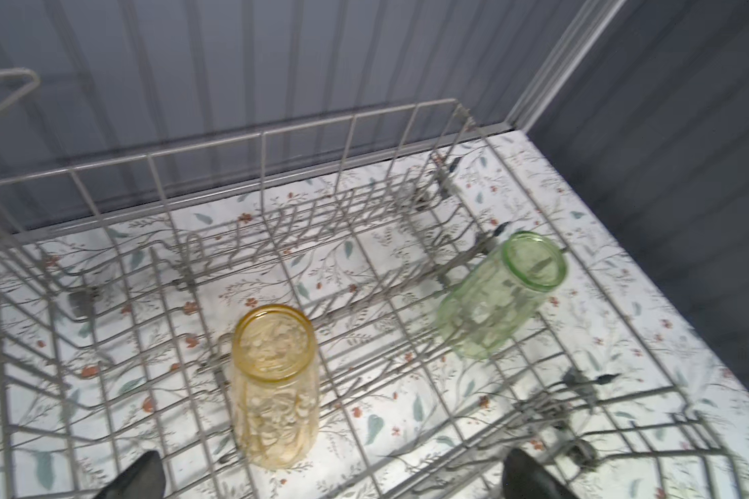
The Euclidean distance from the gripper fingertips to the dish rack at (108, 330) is 39cm.
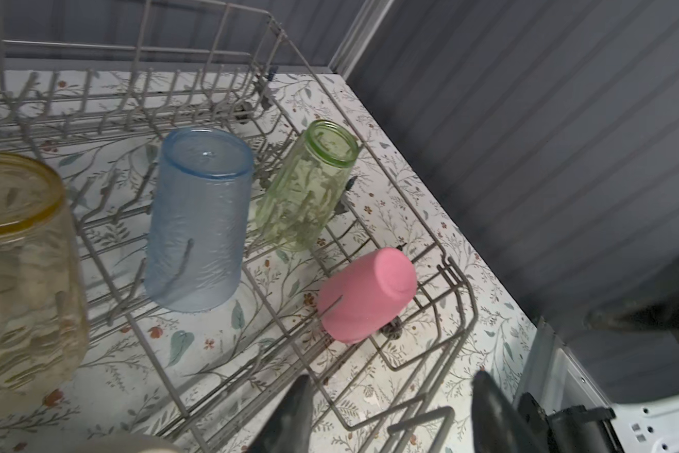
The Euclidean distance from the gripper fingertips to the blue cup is 22cm.
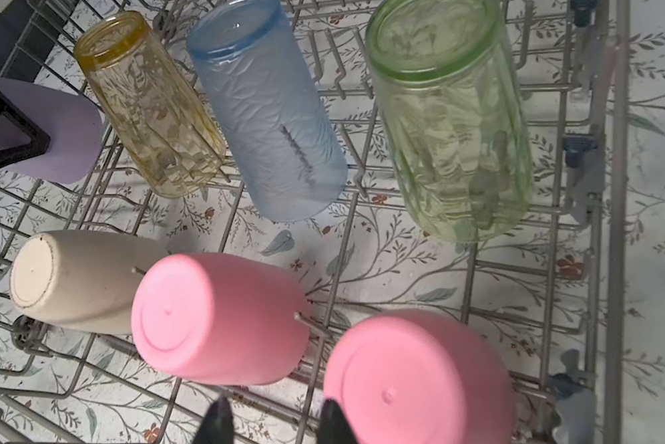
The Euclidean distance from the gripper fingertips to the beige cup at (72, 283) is 25cm.
